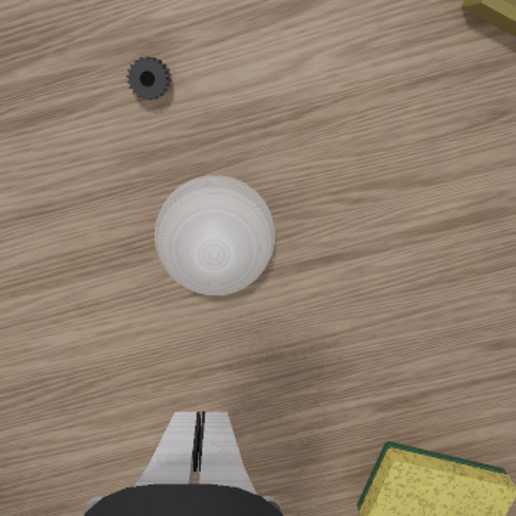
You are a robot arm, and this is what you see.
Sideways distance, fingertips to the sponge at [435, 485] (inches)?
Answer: right: 5.8
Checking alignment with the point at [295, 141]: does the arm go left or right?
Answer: right
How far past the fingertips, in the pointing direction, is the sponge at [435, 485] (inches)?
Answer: 6.1
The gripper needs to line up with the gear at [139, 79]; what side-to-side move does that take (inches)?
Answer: left: 1.6
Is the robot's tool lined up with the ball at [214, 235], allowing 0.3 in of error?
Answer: no
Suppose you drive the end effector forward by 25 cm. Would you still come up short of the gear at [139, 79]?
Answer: no
